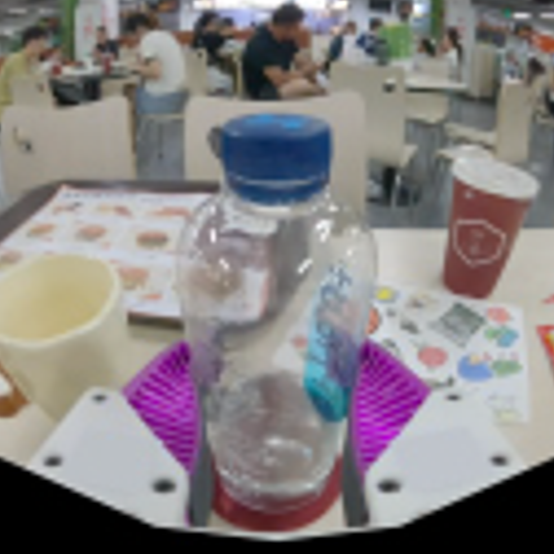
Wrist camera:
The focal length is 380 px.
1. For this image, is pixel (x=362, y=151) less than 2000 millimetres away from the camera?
yes
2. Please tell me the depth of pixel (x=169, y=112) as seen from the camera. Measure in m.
about 2.42 metres
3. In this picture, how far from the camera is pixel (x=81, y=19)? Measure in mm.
about 5097 millimetres
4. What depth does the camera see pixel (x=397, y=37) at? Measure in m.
about 1.95 metres
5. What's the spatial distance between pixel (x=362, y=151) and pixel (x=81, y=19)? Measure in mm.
about 7162 millimetres
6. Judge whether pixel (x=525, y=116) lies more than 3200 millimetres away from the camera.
no
